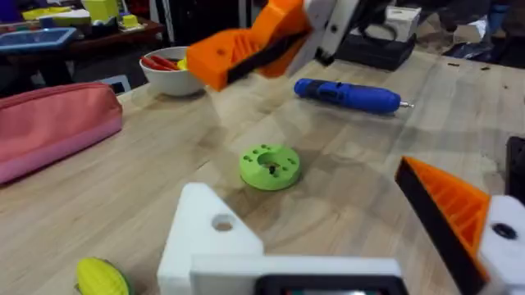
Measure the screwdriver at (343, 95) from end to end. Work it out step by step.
Real span ≈ 22.8 cm
Edge pixels: (294, 87), (410, 106)
Apparent span = sqrt((410 - 294)^2 + (106 - 87)^2) = 118 px
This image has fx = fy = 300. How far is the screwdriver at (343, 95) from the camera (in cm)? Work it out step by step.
Distance = focal length * real span / apparent span = 300 * 22.8 / 118 = 58.0 cm
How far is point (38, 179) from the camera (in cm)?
43.6
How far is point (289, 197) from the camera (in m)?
0.400
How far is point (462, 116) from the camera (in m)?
0.563
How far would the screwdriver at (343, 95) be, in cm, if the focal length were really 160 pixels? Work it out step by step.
Distance = focal length * real span / apparent span = 160 * 22.8 / 118 = 30.9 cm
